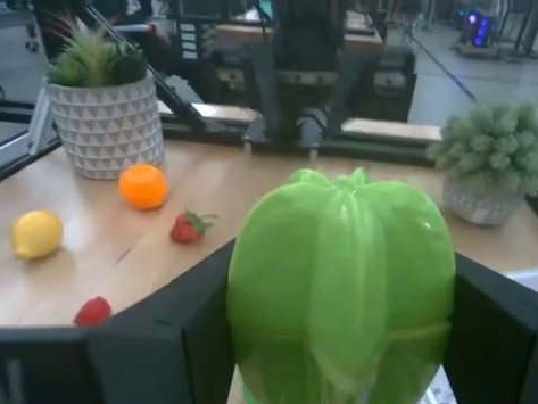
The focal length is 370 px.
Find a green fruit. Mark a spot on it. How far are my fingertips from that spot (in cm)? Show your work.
Where the fingertips would meet: at (332, 265), depth ≈ 10.9 cm
Green fruit: at (341, 265), depth ≈ 7.3 cm
Ahead = object depth - fingertip depth = 7.3 - 10.9 = -3.6 cm
Right of the fingertips ≈ -0.2 cm
Down from the fingertips ≈ -0.6 cm
Straight-line distance = sqrt(ahead^2 + right^2 + down^2) = sqrt((-3.6)^2 + (-0.2)^2 + (-0.6)^2) = 3.7 cm
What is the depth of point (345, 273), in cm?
7.3
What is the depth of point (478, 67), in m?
4.493
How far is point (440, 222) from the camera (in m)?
0.082
